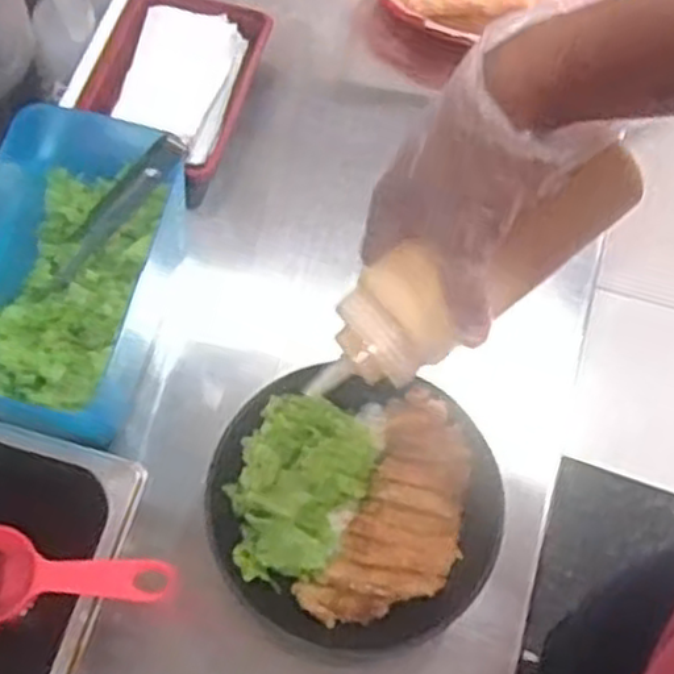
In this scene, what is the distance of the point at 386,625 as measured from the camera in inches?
22.53

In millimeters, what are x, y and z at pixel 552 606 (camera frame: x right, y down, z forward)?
(316, 395, 1363)

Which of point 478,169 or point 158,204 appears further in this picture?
point 158,204

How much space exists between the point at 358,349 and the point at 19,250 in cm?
32.0

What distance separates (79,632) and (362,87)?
21.39 inches

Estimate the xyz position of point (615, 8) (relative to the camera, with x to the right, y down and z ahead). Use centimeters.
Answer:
(11.9, -14.1, 39.9)

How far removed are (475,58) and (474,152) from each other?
4.3 cm

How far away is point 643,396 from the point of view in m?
1.57

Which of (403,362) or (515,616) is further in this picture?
(515,616)

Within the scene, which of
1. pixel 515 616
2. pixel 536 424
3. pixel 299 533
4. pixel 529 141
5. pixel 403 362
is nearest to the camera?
pixel 529 141

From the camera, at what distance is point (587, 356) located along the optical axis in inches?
61.96

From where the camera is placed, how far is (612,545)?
1.44 meters

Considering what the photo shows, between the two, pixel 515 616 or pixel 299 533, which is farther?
pixel 515 616

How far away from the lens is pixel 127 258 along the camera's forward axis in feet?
2.19

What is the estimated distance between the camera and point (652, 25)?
0.39 m

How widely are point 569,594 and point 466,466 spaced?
0.88 metres

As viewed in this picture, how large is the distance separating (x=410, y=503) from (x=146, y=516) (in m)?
0.22

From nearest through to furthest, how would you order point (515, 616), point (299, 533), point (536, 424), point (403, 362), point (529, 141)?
point (529, 141)
point (403, 362)
point (299, 533)
point (515, 616)
point (536, 424)

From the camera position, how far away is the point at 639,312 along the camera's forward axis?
156.8 centimetres

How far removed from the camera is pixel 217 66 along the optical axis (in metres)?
0.78

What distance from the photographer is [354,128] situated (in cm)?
76.6

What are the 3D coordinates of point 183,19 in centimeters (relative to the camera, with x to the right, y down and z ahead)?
(-13.1, -27.1, 78.6)

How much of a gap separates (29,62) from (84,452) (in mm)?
317
